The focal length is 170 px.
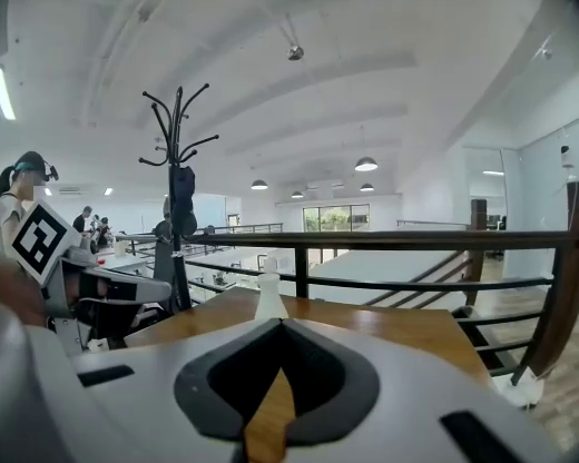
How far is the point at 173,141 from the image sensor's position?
568mm

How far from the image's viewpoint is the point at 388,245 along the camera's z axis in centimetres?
62.9

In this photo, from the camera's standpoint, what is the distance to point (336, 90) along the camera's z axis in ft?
8.913

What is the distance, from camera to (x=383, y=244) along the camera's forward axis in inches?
24.98

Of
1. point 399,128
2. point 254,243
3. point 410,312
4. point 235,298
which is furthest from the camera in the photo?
point 399,128

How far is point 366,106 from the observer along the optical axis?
9.979ft

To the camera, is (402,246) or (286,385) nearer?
(286,385)

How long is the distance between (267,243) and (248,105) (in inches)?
146.26

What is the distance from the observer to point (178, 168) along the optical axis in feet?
1.893

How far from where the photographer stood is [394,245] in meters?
0.617

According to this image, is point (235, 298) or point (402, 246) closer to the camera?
point (402, 246)

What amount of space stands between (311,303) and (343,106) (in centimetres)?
408.2

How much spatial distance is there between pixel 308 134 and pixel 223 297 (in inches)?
185.23

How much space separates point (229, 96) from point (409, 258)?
422.6 centimetres

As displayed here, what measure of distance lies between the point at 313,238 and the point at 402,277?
1778 millimetres

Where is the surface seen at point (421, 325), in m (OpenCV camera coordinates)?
(0.437, 0.302, 0.423)

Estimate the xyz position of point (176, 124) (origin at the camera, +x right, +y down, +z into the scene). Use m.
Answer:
(-0.482, -0.472, 0.568)

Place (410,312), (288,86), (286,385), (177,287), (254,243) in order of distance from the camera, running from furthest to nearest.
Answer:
(288,86) → (254,243) → (177,287) → (410,312) → (286,385)

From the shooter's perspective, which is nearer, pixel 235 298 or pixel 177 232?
pixel 177 232

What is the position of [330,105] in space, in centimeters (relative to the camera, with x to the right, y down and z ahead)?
(90.4, -275.7, 314.2)

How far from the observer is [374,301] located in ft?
6.269

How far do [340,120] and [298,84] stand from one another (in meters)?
1.468

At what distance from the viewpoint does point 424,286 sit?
1.921 feet
